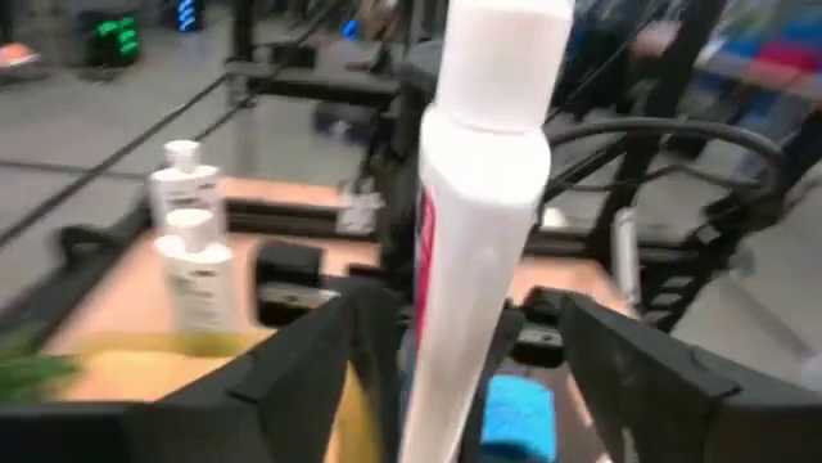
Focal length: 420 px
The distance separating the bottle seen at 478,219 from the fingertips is 0.028 metres.
